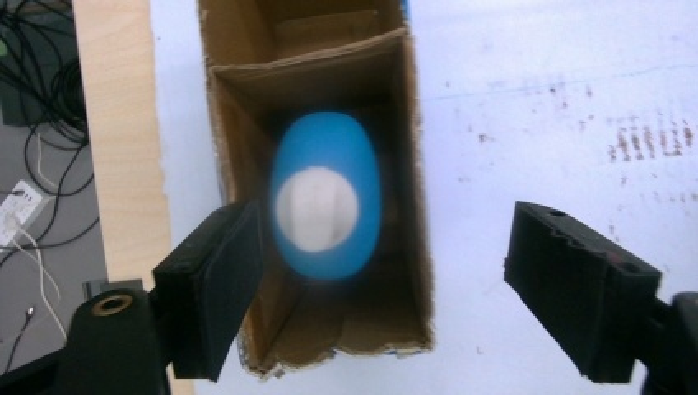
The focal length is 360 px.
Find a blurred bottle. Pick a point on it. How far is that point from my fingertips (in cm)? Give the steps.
Where the fingertips would meet: at (381, 218), depth ≈ 11.2 cm
Blurred bottle: at (325, 198), depth ≈ 13.9 cm
Forward = object depth - fingertip depth = 13.9 - 11.2 = 2.7 cm
Right of the fingertips ≈ -1.9 cm
Down from the fingertips ≈ -0.6 cm
Straight-line distance = √(forward² + right² + down²) = √(2.7² + (-1.9)² + (-0.6)²) = 3.4 cm
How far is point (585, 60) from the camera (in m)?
0.319
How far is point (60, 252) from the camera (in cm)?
97.3
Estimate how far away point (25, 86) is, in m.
0.927
